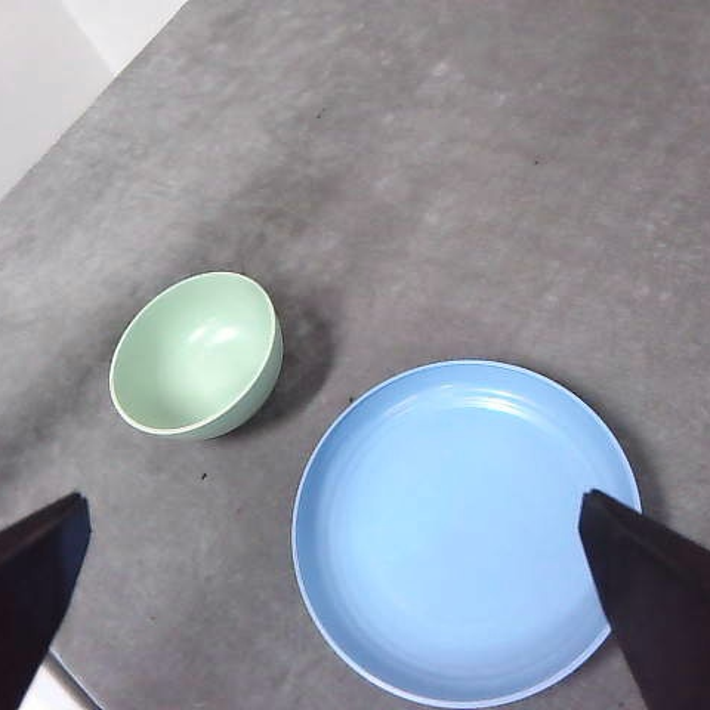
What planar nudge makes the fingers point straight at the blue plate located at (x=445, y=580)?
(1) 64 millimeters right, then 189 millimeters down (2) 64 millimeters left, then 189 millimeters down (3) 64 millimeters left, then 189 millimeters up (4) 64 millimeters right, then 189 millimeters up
1
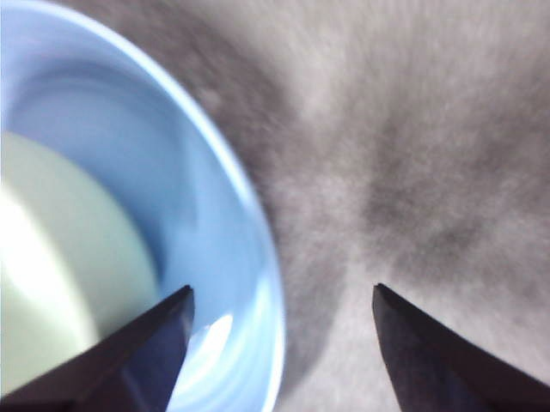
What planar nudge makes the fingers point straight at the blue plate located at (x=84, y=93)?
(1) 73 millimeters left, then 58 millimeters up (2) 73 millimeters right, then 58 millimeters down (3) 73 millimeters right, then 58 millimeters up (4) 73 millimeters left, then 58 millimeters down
1
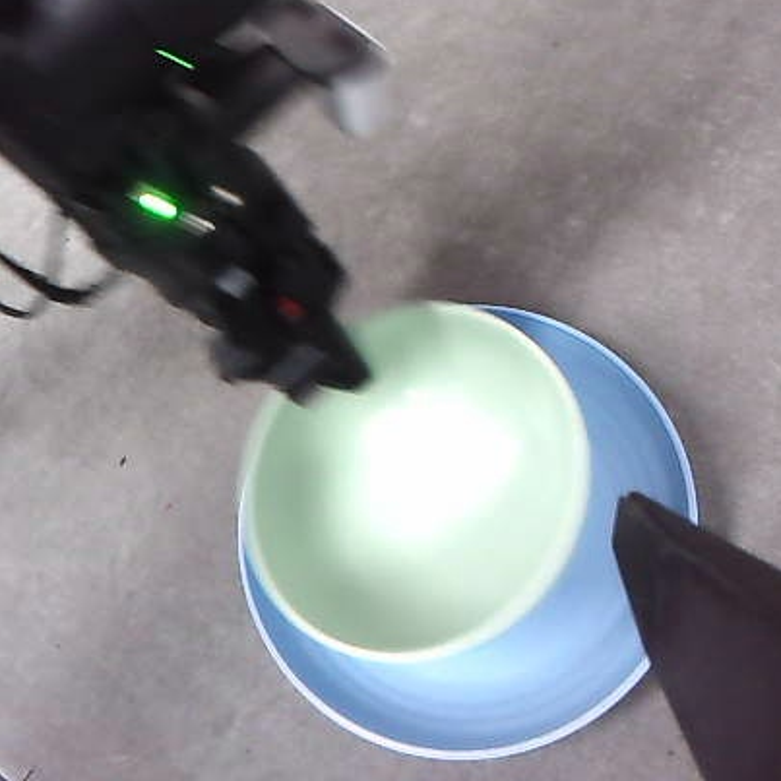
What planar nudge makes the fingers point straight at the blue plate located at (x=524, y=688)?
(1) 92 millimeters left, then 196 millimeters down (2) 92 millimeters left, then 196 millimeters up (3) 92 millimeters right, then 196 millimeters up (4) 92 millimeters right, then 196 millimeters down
4
